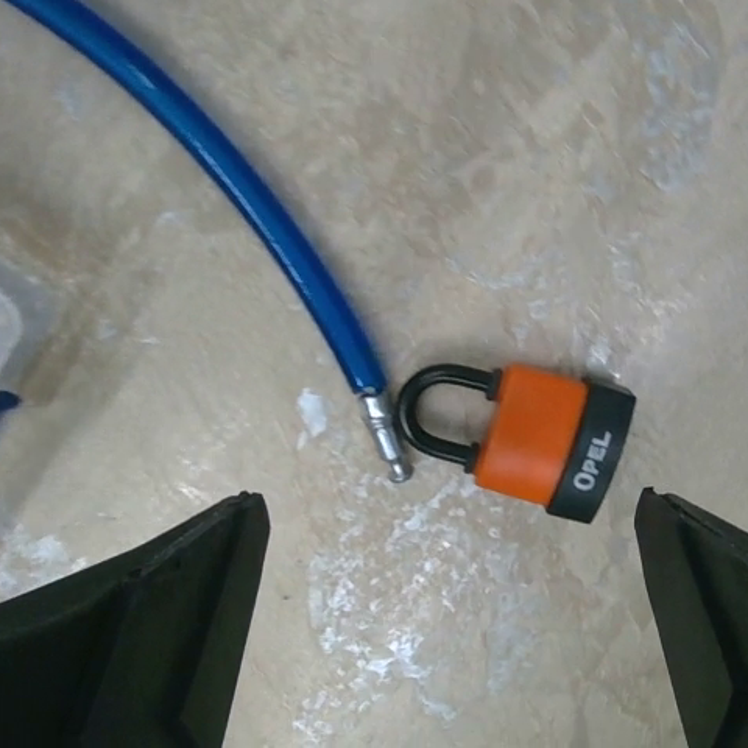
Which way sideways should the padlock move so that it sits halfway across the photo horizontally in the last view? left
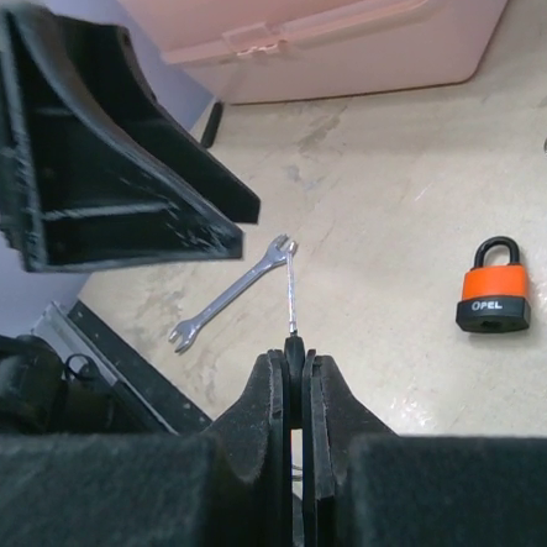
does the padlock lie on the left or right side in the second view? right
